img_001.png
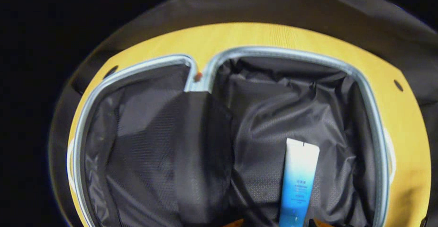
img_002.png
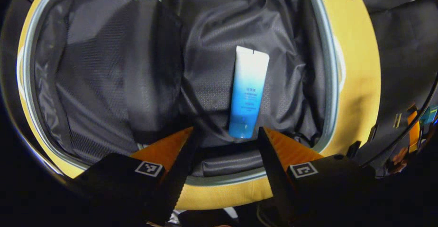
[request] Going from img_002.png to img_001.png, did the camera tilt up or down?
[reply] up
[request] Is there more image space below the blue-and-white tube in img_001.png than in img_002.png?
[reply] no
